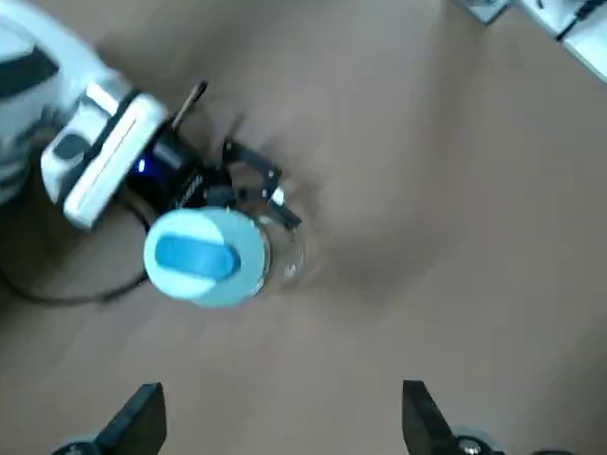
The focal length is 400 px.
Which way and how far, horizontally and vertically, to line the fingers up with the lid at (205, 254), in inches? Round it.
2 left; 2 up
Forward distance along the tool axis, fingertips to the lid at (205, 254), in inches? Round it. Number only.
3
